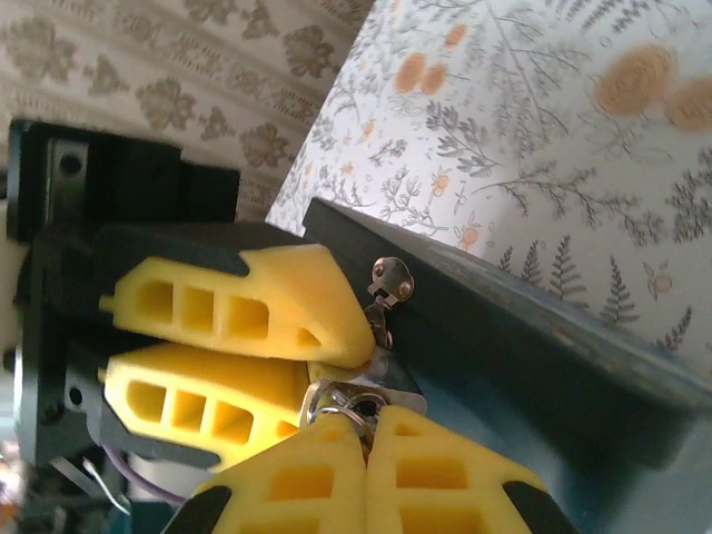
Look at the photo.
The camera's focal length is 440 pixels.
Q: What is the depth value of the surface at (573, 49)?
[A] 0.28 m
[B] 0.06 m
[C] 0.16 m
[D] 0.10 m
A: [A] 0.28 m
Q: Now determine: the surface at (487, 51) or the surface at (623, 23), which is farther from the camera?
[A] the surface at (623, 23)
[B] the surface at (487, 51)
A: [B] the surface at (487, 51)
Q: depth of the surface at (626, 274)
[A] 0.12 m
[B] 0.22 m
A: [B] 0.22 m
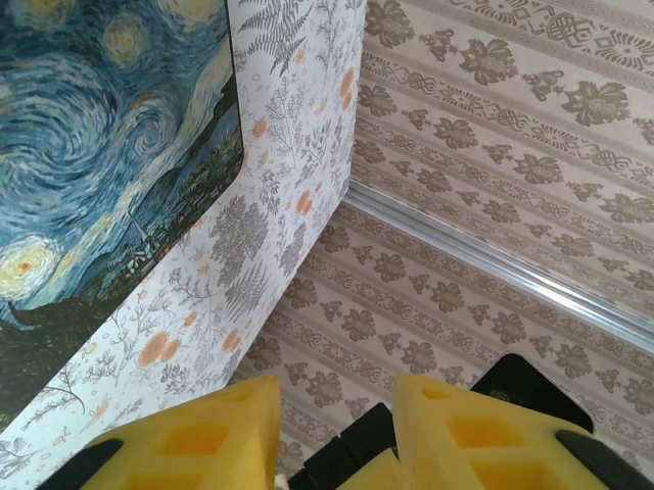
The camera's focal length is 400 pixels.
Q: What is the depth value of the surface at (211, 129)?
[A] 0.18 m
[B] 0.32 m
A: [A] 0.18 m
Q: Now determine: the surface at (114, 81) or the surface at (361, 345), which is farther from the camera?
[A] the surface at (361, 345)
[B] the surface at (114, 81)
A: [A] the surface at (361, 345)
Q: depth of the surface at (597, 125)
[A] 0.48 m
[B] 1.01 m
[C] 2.11 m
A: [A] 0.48 m
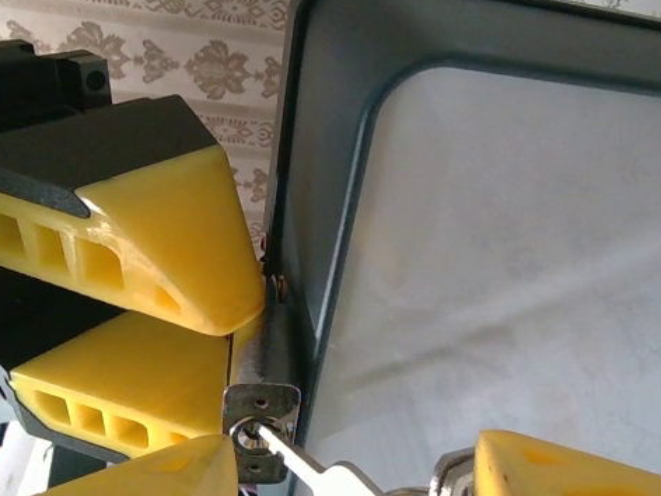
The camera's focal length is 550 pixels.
Q: What is the depth value of the surface at (135, 48)?
[A] 0.20 m
[B] 1.07 m
[C] 0.34 m
[D] 0.61 m
A: [D] 0.61 m
Q: Now determine: the surface at (647, 180) or the surface at (510, 428), which is farther from the camera?
[A] the surface at (647, 180)
[B] the surface at (510, 428)
A: [B] the surface at (510, 428)
Q: depth of the surface at (13, 334)
[A] 0.15 m
[B] 0.08 m
A: [A] 0.15 m
